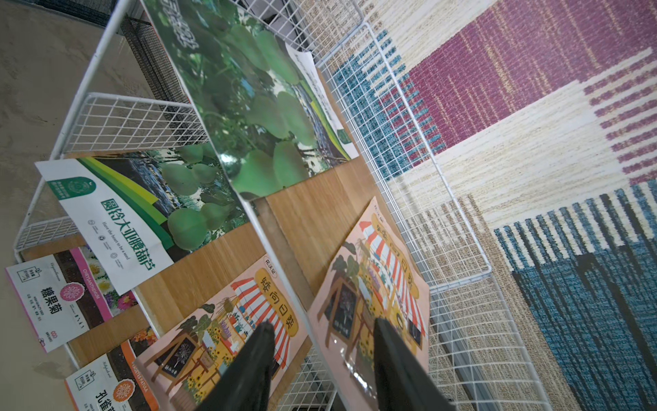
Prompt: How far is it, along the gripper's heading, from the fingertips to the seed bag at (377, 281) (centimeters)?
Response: ~6.8cm

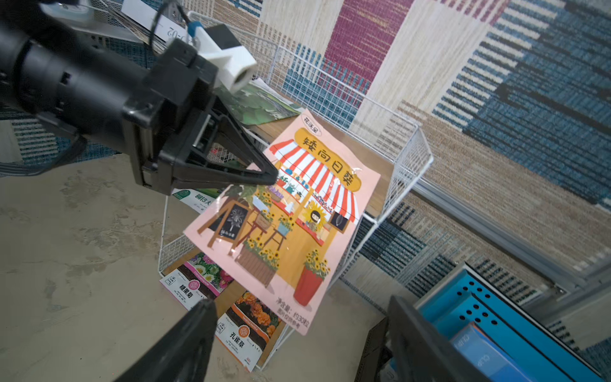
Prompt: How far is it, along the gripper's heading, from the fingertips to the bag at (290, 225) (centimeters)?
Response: ~9.8cm

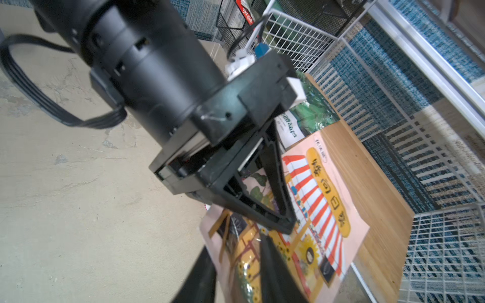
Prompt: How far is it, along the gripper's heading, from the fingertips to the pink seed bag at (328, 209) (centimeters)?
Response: ~6.6cm

